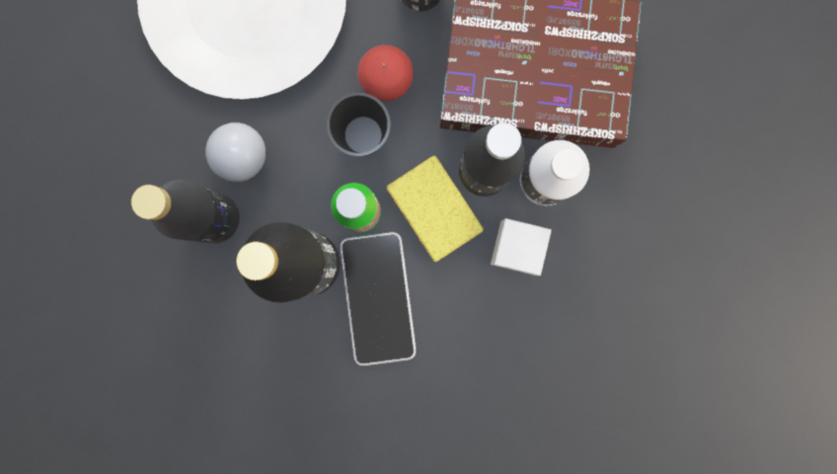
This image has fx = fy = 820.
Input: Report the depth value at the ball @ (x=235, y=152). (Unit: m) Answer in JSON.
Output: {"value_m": 0.900}
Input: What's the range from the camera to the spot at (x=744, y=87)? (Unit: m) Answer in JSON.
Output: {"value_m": 0.966}
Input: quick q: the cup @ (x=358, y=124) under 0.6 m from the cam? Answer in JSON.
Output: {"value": false}
